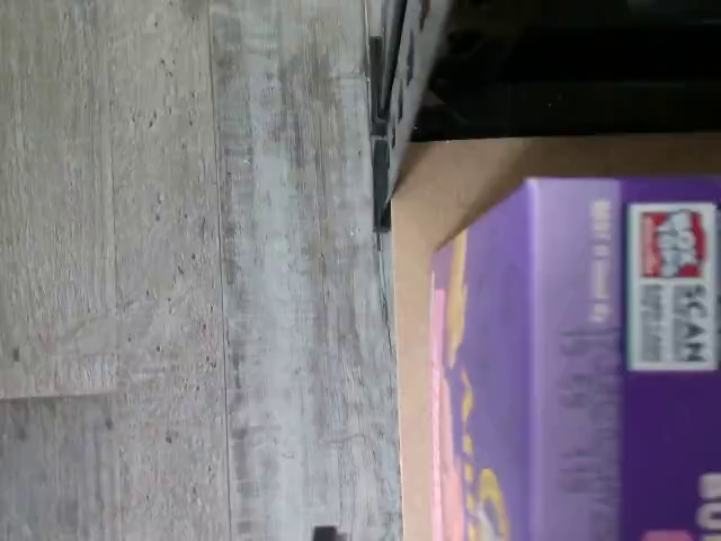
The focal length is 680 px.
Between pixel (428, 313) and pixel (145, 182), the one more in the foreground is pixel (428, 313).
